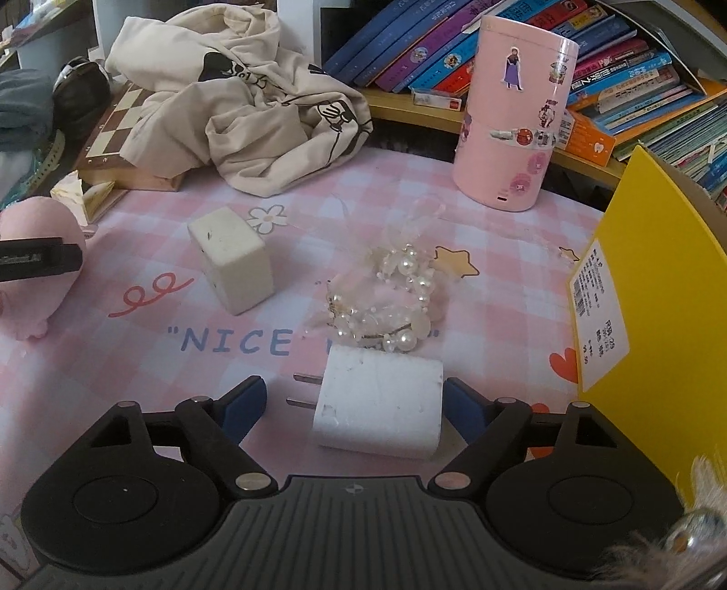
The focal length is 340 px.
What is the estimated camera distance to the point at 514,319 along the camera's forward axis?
19.3 cm

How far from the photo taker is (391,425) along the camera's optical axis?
12.5cm

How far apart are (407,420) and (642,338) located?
0.374ft

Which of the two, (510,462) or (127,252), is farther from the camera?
(127,252)

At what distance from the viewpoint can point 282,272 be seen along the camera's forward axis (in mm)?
212

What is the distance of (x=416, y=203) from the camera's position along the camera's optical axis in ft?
0.873

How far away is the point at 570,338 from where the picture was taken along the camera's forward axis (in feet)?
0.601

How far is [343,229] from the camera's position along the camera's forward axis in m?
0.241

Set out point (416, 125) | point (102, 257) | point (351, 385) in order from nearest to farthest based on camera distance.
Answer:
point (351, 385) < point (102, 257) < point (416, 125)

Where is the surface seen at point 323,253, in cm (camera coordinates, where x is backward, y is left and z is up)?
(-22.4, 1.9, 3.3)

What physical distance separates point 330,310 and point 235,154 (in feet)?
0.613

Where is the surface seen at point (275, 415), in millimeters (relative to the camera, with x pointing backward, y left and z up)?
(-152, 37, -54)

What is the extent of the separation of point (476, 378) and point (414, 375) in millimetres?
50

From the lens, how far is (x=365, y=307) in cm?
18.2

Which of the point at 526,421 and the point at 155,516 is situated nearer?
the point at 155,516

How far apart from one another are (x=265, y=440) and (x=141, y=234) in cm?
20.4

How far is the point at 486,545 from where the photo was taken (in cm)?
3.7

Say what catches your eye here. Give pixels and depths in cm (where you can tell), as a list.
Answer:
- pink canister [514,123]: 20.9 cm
- cream cube plug [234,263]: 16.5 cm
- yellow container [659,291]
- white charger [380,404]: 13.1 cm
